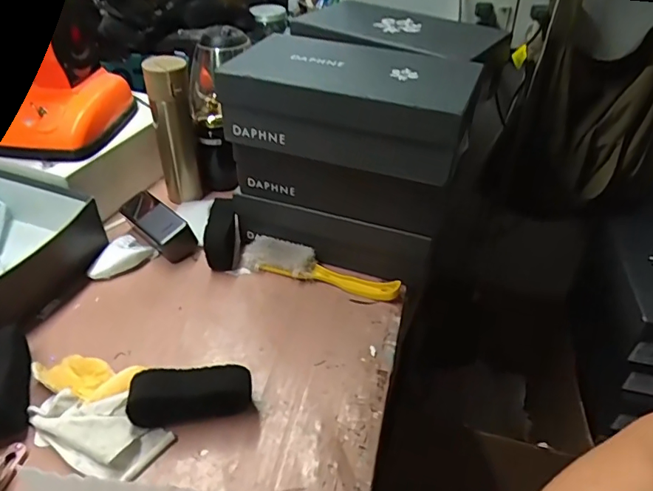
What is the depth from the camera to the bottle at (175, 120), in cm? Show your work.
Edge pixels: (162, 55), (187, 201)
Physical span across the view: about 24.7 cm
Span in pixels = sqrt((187 - 162)^2 + (201 - 55)^2) = 148 px
Focal length: about 500 px
Distance = focal length * physical span / span in pixels = 500 * 24.7 / 148 = 83.4 cm
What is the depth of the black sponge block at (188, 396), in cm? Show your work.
Edge pixels: (126, 399), (251, 393)
Physical span across the view: about 13.9 cm
Span in pixels = sqrt((251 - 126)^2 + (399 - 393)^2) = 125 px
Distance = focal length * physical span / span in pixels = 500 * 13.9 / 125 = 55.6 cm
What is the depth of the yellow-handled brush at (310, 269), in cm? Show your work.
Edge pixels: (243, 249), (401, 287)
Physical span across the view: about 24.3 cm
Span in pixels = sqrt((401 - 243)^2 + (287 - 249)^2) = 163 px
Distance = focal length * physical span / span in pixels = 500 * 24.3 / 163 = 74.5 cm
